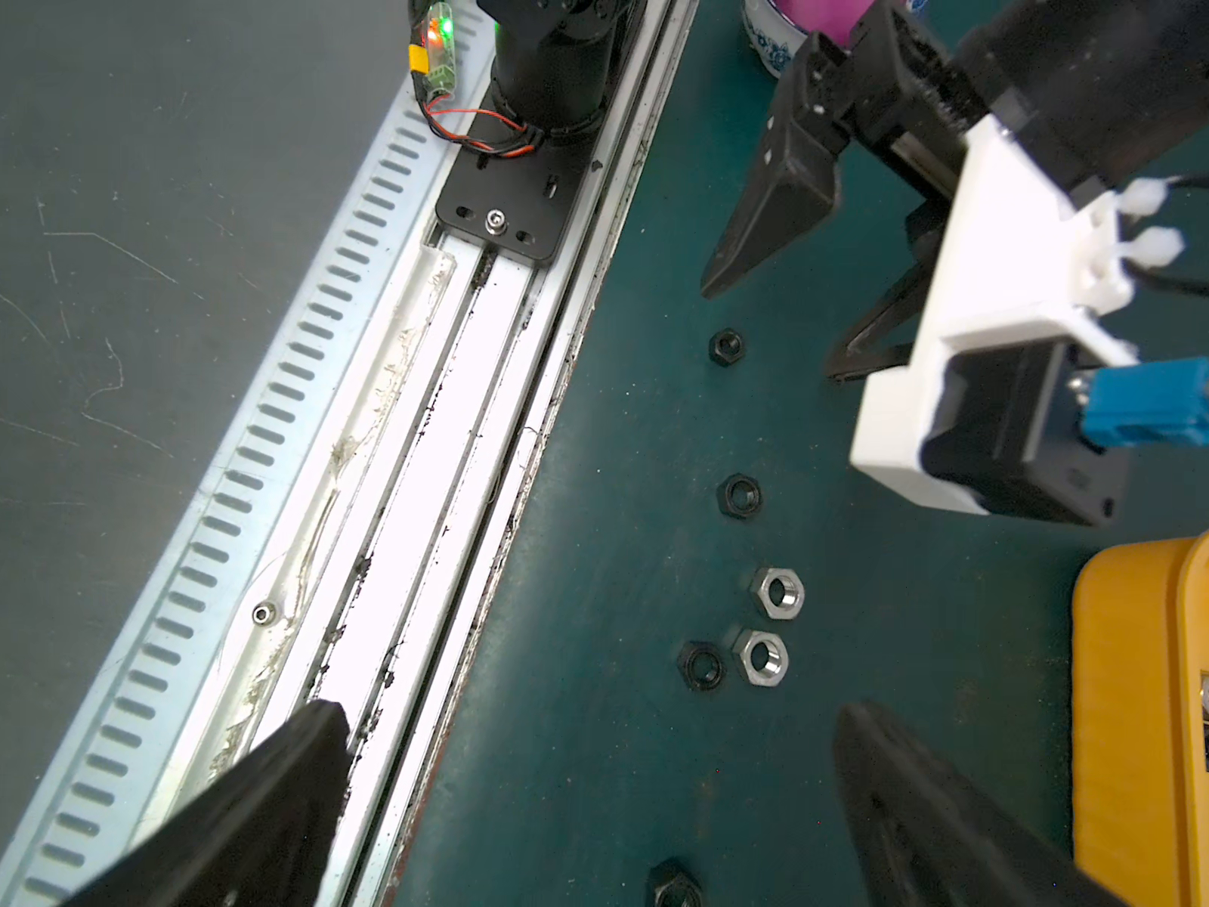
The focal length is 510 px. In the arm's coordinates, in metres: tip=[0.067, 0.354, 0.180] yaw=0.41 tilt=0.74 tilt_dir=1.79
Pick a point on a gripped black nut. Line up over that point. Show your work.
Gripped black nut: pixel (700, 663)
Where the gripper would land: (525, 643)
Gap right in the picture ~ 0.091 m
Gap up in the picture ~ -0.010 m
Picture right, in the arm's axes = (cos(yaw), sin(yaw)) = (cos(0.41), sin(0.41)) = (0.917, 0.399)
Picture up, in the arm's axes = (-sin(yaw), cos(yaw)) = (-0.399, 0.917)
Move = gap right * picture right + gap up * picture up = 0.091 * (0.917, 0.399) + (-0.010) * (-0.399, 0.917) = (0.087, 0.027) m
Goal = tip + move = (0.067, 0.354) + (0.087, 0.027) = (0.154, 0.381) m
Length of the move = sqrt(0.087**2 + 0.027**2) = 0.091 m
Lined up before the move (within 0.02 m)? 0.091 >= 0.02, so no
